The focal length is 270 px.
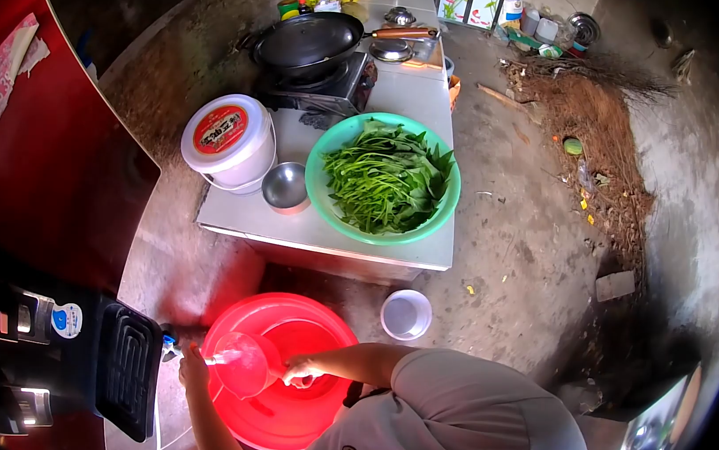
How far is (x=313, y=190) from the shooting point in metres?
0.618

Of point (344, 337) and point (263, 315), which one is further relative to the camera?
point (263, 315)

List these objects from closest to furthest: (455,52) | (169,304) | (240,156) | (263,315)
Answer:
1. (240,156)
2. (169,304)
3. (263,315)
4. (455,52)

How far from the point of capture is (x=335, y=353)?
426 mm

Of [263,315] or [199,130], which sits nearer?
[199,130]

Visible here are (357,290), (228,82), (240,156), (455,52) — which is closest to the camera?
(240,156)

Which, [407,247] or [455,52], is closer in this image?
[407,247]

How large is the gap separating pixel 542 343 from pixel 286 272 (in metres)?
1.549

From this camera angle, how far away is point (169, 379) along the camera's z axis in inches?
23.13

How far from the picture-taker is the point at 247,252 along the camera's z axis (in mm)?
1155

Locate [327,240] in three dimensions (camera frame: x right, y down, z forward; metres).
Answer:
(-0.082, 0.041, 0.701)

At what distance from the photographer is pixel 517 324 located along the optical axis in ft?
4.184

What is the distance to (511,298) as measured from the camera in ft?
4.390

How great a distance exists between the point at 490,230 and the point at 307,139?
1.205 m

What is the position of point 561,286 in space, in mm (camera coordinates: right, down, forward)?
(1294, 410, 1347)

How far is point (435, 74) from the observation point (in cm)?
94.7

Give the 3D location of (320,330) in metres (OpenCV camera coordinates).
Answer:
(-0.174, 0.483, 1.157)

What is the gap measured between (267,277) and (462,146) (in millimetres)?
1512

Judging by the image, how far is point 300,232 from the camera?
722mm

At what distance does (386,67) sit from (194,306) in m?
1.128

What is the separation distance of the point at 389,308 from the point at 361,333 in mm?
245

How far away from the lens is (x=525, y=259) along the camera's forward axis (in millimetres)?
1396

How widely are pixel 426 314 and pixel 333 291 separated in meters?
0.486
